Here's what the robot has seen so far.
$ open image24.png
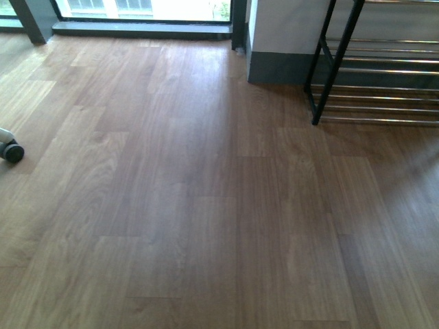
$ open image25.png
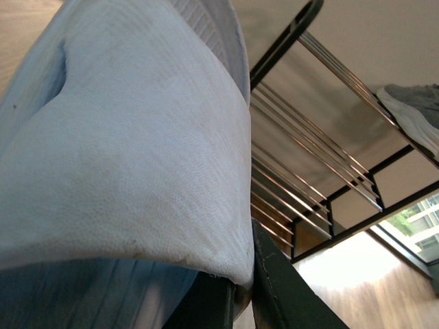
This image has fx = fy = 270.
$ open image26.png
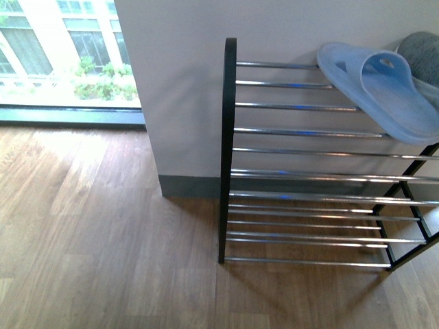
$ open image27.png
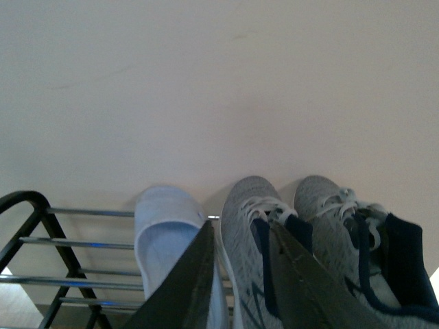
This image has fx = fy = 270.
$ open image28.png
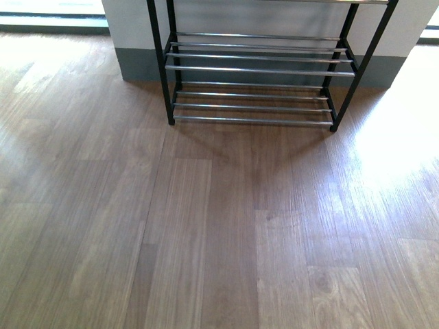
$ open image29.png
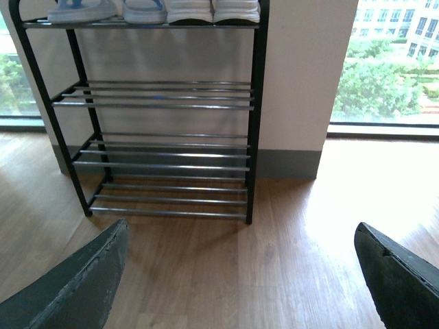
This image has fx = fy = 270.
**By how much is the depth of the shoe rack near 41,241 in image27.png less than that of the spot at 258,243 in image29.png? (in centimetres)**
35.7

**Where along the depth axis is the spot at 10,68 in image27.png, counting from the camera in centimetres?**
33.6

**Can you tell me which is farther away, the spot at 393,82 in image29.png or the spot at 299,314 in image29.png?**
spot at 393,82 in image29.png

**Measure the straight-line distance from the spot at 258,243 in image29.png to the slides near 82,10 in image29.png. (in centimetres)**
67.7

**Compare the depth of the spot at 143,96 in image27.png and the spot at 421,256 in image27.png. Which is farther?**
spot at 143,96 in image27.png

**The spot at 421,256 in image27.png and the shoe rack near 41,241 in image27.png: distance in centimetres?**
45.8

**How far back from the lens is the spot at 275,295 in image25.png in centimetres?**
6.4

